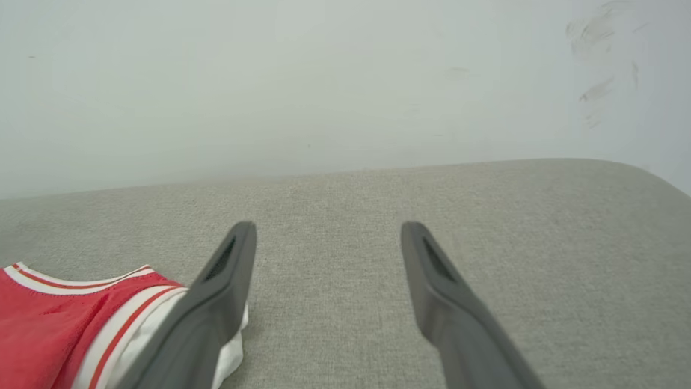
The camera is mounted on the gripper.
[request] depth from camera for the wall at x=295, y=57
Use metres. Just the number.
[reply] 0.540
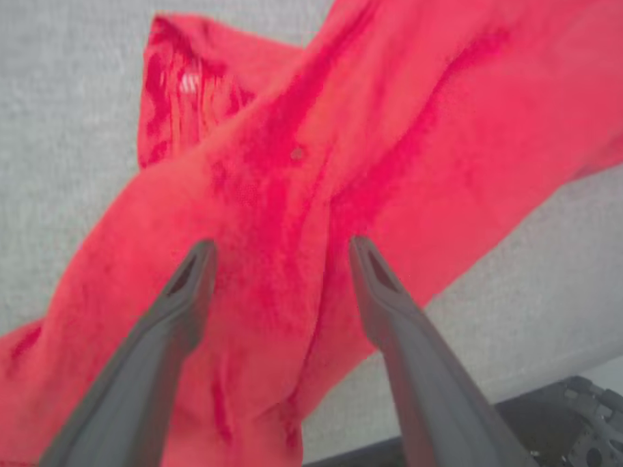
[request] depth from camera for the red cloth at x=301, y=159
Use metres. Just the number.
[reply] 0.145
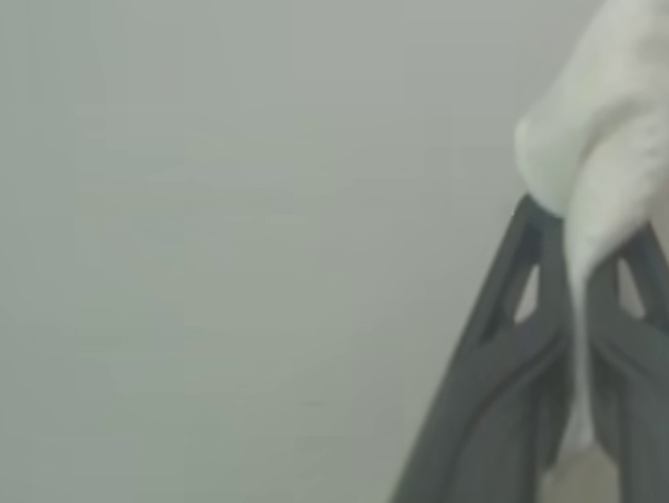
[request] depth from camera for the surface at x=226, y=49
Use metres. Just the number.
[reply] 0.366
